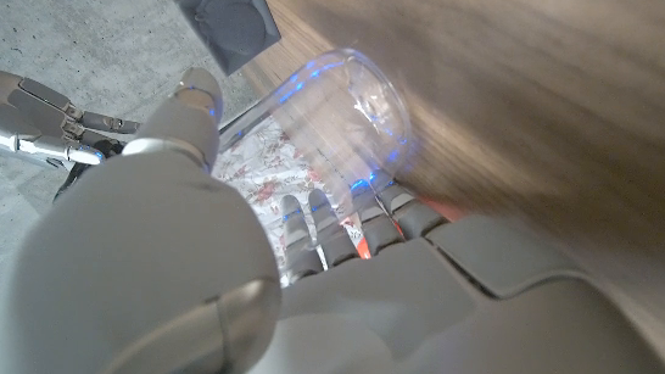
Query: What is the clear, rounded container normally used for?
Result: Holding liquids or other contents
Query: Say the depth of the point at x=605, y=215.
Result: About 6.3 cm.
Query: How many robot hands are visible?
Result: Two
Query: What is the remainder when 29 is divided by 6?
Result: The remainder is 5.
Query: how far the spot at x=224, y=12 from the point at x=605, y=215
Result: About 22.8 cm.
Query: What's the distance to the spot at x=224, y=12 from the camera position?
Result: About 19.7 cm.
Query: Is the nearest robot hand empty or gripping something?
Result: Gripping something
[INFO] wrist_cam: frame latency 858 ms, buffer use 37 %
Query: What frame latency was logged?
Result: 858 ms
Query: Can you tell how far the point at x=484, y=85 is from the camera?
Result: About 7.3 cm.
